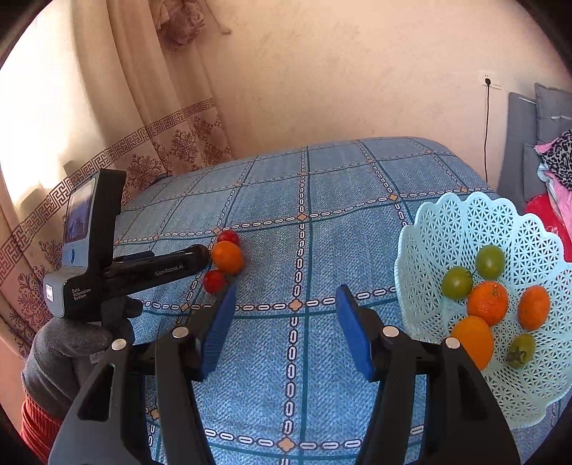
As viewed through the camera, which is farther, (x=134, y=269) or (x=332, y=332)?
(x=332, y=332)

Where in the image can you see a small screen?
(78,222)

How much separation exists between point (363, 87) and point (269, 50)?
0.48 meters

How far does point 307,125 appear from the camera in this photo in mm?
1000

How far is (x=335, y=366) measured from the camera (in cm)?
14.6

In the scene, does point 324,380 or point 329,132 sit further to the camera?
point 329,132

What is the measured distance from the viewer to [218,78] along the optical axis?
87.1 cm

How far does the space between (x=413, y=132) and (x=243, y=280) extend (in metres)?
1.13

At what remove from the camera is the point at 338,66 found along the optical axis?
77.2 cm

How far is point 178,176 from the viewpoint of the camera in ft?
1.87

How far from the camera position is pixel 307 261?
0.756ft

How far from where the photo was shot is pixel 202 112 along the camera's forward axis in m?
0.93

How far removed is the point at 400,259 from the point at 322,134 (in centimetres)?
103.3

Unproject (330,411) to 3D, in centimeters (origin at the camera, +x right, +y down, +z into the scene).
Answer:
(3.4, 12.9, 11.9)

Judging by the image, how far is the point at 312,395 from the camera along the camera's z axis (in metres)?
0.13

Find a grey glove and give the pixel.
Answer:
[71,347]

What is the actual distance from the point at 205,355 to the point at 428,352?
86mm

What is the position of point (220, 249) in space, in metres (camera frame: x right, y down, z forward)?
(-0.069, 0.016, 0.235)

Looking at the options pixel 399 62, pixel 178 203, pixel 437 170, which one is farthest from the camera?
pixel 399 62
